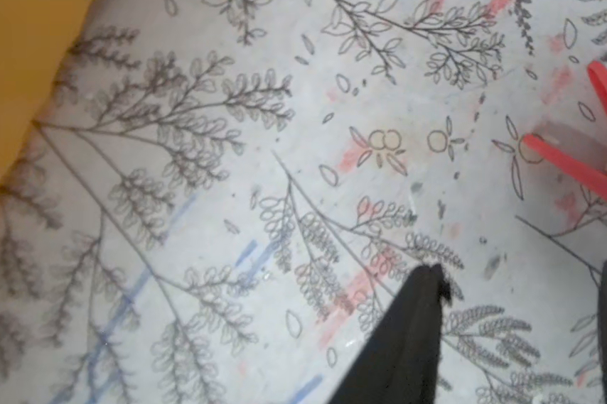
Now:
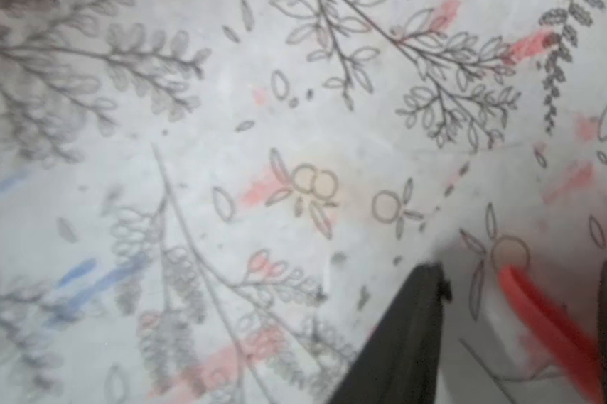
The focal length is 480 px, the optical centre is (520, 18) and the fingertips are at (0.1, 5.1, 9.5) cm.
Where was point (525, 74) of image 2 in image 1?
[503, 21]
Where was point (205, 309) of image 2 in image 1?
[337, 251]
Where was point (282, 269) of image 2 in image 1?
[381, 206]
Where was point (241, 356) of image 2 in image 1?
[370, 276]
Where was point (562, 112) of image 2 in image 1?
[536, 38]
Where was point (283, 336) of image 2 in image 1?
[395, 253]
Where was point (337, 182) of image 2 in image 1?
[400, 135]
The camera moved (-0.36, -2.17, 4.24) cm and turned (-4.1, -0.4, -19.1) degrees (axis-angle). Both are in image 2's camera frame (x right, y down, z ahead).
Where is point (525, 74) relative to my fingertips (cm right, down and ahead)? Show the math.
Same point in image 1: (503, 21)
Lens distortion: small
Without the rotation = (503, 21) rotated by (4.1, 0.4, 19.1) degrees = (512, -18)
Parallax in y = -18 − 74 = -92 px
Pixels from centre = -18 − 18 = -36 px
Depth = (focal length × move down − pixels from centre × move ahead) / parallax = (480 × (-2.17) − (-36) × 4.24) / (-92) = (-1041.6 − (-152.64)) / (-92) = -888.96 / (-92) = 9.7 cm
Right of the camera = (x − centre x) × depth / focal length = (525 − 520) × 9.7 / 480 = 0.1 cm
Down from the camera = (y − centre y) × depth / focal length = (74 − 18) × 9.7 / 480 = 1.1 cm
From the fingertips = (right, down, depth) − fingertips = (0.1, 1.1, 9.7) − (0.1, 5.1, 9.5) = (0.0, -4.0, 0.2) cm
Between the fingers? no
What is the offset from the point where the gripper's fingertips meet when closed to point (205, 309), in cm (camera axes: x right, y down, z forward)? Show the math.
Same point in image 1: (337, 251)
Lens distortion: small
Without the rotation = (337, 251) rotated by (4.1, 0.4, 19.1) degrees = (287, 141)
Parallax in y = 141 − 309 = -168 px
Pixels from centre = 141 − 18 = 123 px
Depth = (focal length × move down − pixels from centre × move ahead) / parallax = (480 × (-2.17) − 123 × 4.24) / (-168) = (-1041.6 − 521.52) / (-168) = -1563.12 / (-168) = 9.3 cm
Right of the camera ≈ -6.1 cm
Down from the camera ≈ 5.3 cm
From the fingertips = (right, down, depth) − fingertips = (-6.1, 5.3, 9.3) − (0.1, 5.1, 9.5) = (-6.2, 0.2, -0.2) cm
Between the fingers? no
